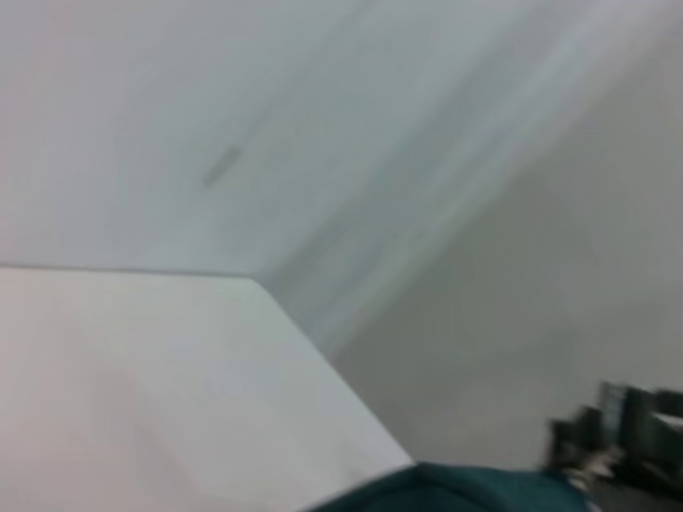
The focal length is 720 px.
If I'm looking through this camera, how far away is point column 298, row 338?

0.833 meters

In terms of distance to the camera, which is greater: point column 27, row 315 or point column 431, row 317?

point column 431, row 317

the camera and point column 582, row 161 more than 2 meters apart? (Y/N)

N

